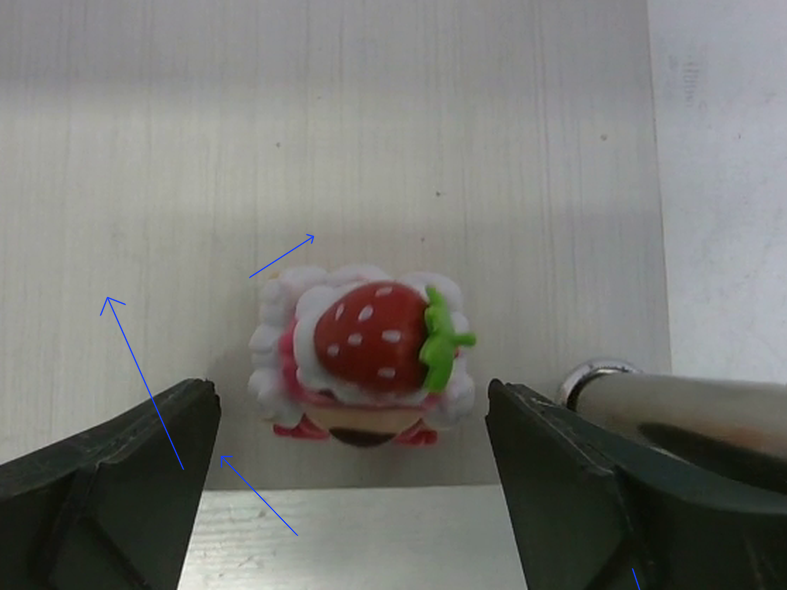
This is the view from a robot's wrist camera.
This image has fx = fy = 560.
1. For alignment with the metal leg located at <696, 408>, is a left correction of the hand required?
no
